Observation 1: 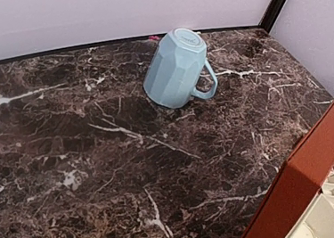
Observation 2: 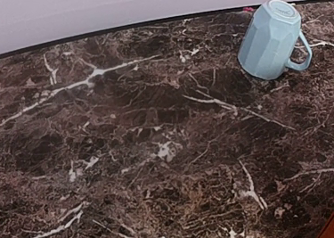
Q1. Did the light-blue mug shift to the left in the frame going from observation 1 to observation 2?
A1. No

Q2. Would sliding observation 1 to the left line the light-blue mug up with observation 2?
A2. No

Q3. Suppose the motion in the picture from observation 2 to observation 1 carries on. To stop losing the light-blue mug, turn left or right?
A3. Left

